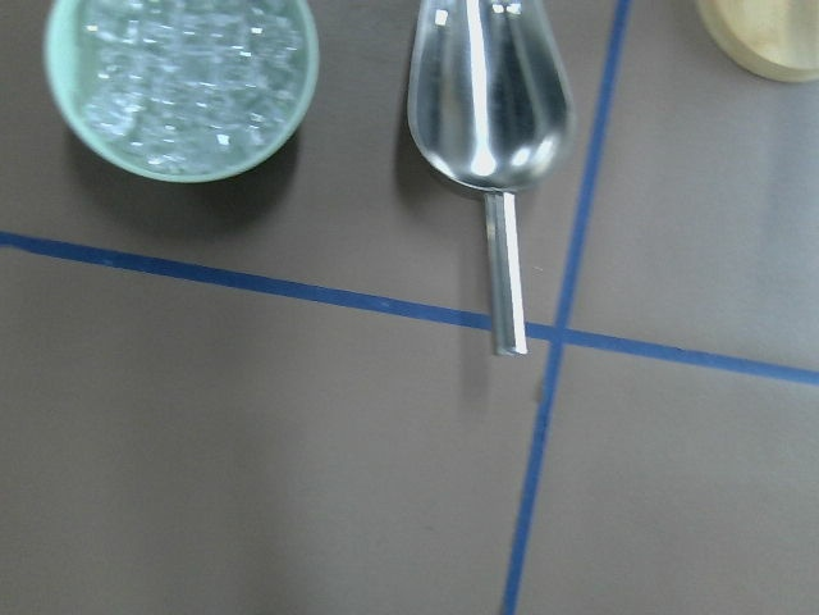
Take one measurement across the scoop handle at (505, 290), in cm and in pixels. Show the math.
Physical size ≈ 9.6 cm
Opposite edges: (497, 193), (511, 355)
Apparent size = sqrt((511 - 497)^2 + (355 - 193)^2) = 163 px
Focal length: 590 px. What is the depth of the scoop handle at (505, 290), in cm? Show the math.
Distance = focal length * physical size / apparent size = 590 * 9.6 / 163 = 34.7 cm
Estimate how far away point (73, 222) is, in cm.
35.8
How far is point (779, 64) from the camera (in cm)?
41.1
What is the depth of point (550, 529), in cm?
40.1
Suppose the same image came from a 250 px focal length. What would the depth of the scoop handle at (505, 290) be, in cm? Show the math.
Distance = focal length * physical size / apparent size = 250 * 9.6 / 163 = 14.7 cm
